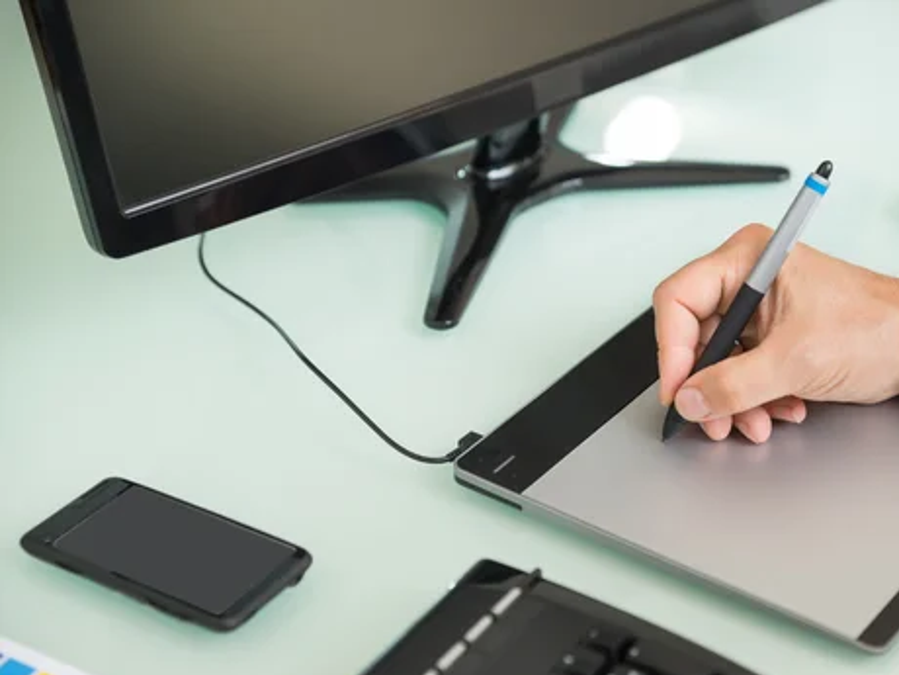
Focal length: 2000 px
What's the range from the camera to the cable plugged into tablet at <329, 382>?
Answer: 97.7 cm
Of the monitor stand and the graphics tablet at <767, 499>, which is a longer way from the camera?
Answer: The monitor stand
Can you estimate how far the graphics tablet at <767, 499> is from the stylus pen at <759, 280>?
Answer: 10.8 cm
